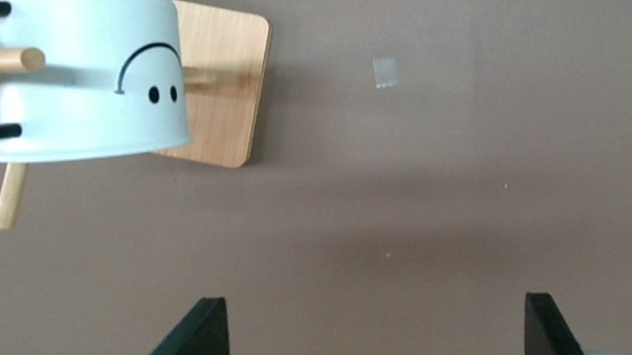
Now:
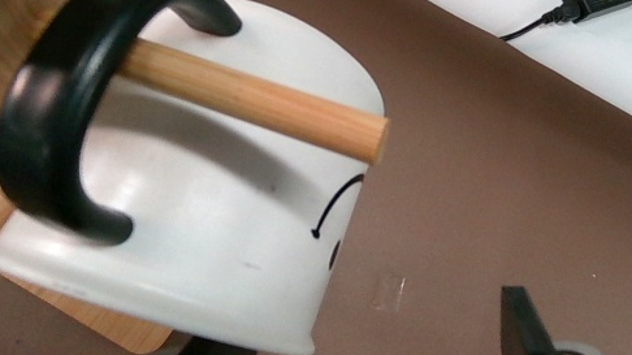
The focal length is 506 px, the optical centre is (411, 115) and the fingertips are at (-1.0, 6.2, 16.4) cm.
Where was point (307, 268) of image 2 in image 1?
[123, 110]
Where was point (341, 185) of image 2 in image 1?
[125, 59]
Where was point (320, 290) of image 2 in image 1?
[153, 115]
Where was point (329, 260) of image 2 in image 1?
[149, 99]
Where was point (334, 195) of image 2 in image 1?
[122, 67]
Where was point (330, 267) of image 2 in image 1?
[155, 101]
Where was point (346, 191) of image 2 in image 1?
[134, 60]
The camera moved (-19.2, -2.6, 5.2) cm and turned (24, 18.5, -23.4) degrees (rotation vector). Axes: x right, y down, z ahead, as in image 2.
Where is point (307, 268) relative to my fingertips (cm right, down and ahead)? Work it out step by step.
Match in image 1: (123, 110)
Lens distortion: small
With the camera's turn undone = (123, 110) rotated by (-24, -18.5, 23.4) degrees = (-181, 158)
Parallax in x = -181 - 307 = -488 px
Pixels from centre = -181 - 411 = -592 px
Depth = (focal length · move right - pixels from centre · move ahead) / parallax = (506 · (-19.2) - (-592) · 5.2) / (-488) = (-9715.2 - (-3078.4)) / (-488) = -6636.8 / (-488) = 13.6 cm
Right of the camera = (x - centre x) · depth / focal length = (307 - 411) · 13.6 / 506 = -2.8 cm
Down from the camera = (y - centre y) · depth / focal length = (268 - 115) · 13.6 / 506 = 4.1 cm
From the fingertips = (right, down, depth) - fingertips = (-2.8, 4.1, 13.6) - (-1.0, 6.2, 16.4) = (-1.8, -2.1, -2.8) cm
Between the fingers? no
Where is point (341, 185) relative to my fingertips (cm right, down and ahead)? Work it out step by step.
Match in image 1: (125, 59)
Lens distortion: small
With the camera's turn undone = (125, 59) rotated by (-24, -18.5, 23.4) degrees = (-124, 103)
Parallax in x = -124 - 341 = -465 px
Pixels from centre = -124 - 411 = -535 px
Depth = (focal length · move right - pixels from centre · move ahead) / parallax = (506 · (-19.2) - (-535) · 5.2) / (-465) = (-9715.2 - (-2782)) / (-465) = -6933.2 / (-465) = 14.9 cm
Right of the camera = (x - centre x) · depth / focal length = (341 - 411) · 14.9 / 506 = -2.1 cm
Down from the camera = (y - centre y) · depth / focal length = (185 - 115) · 14.9 / 506 = 2.1 cm
From the fingertips = (right, down, depth) - fingertips = (-2.1, 2.1, 14.9) - (-1.0, 6.2, 16.4) = (-1.1, -4.1, -1.5) cm
Between the fingers? no
